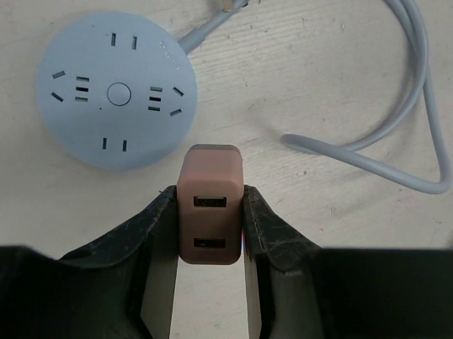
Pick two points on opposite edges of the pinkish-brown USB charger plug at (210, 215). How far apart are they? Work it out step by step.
Physical span ≈ 5.3 cm
Edges: (210, 145), (210, 263)
Apparent span = 263 − 145 = 118 px
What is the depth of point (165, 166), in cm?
25.4
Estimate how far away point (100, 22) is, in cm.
19.9
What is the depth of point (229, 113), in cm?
25.5
